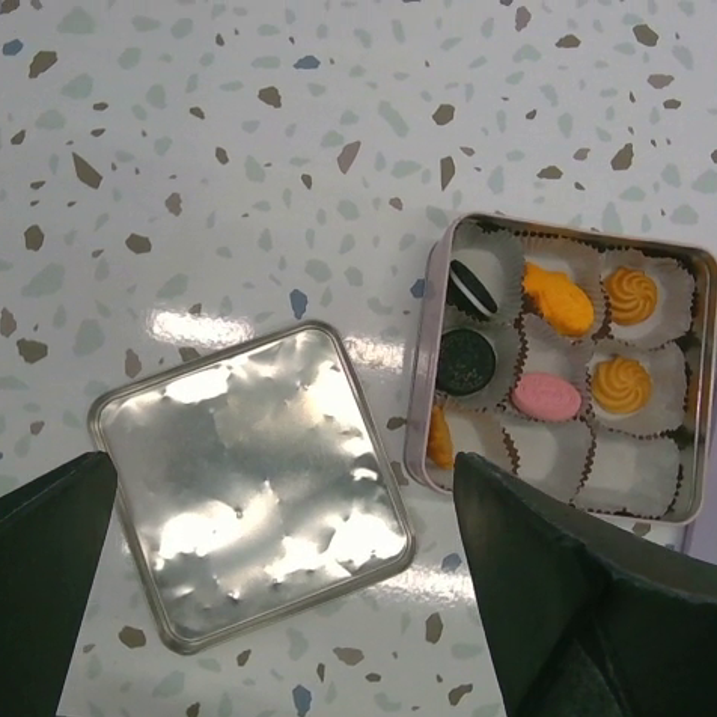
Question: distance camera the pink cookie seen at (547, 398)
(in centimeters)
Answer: 38.8 centimeters.

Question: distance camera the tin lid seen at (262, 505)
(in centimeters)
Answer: 40.7 centimeters.

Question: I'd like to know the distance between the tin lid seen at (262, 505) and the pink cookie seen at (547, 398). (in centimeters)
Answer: 20.5 centimeters.

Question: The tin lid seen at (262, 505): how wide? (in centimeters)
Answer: 18.5 centimeters.

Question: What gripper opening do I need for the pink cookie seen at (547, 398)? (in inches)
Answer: 1.7 inches.

